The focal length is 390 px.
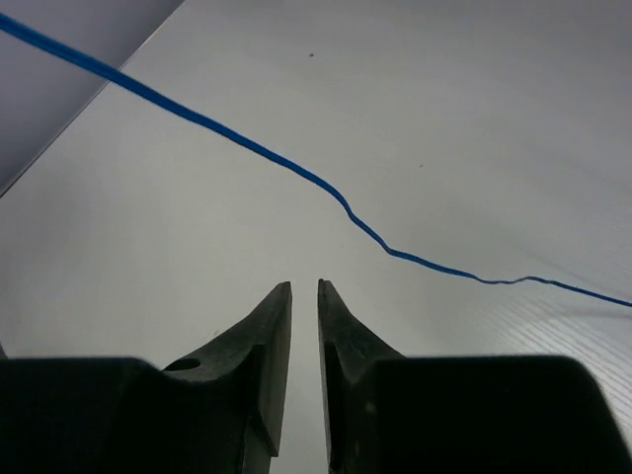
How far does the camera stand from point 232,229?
392mm

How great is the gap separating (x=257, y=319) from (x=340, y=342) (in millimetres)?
26

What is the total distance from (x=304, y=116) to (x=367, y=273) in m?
0.19

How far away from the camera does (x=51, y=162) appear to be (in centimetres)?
54.8

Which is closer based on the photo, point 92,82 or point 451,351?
point 451,351

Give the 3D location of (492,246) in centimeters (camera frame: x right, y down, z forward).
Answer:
(13.4, 0.5, 30.0)

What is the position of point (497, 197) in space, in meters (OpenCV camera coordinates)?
(0.145, -0.035, 0.314)

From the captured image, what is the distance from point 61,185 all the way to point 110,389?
1.944ft

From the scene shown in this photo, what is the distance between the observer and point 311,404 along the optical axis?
0.30 m

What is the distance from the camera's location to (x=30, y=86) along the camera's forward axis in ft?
1.86

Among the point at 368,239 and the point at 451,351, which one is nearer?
the point at 451,351

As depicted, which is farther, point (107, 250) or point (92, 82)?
point (92, 82)

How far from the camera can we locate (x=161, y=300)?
0.39m

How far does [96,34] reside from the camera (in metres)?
0.59

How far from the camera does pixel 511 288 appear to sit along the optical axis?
0.28 m

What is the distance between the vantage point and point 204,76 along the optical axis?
1.659 feet

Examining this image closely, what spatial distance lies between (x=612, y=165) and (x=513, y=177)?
6.8 cm
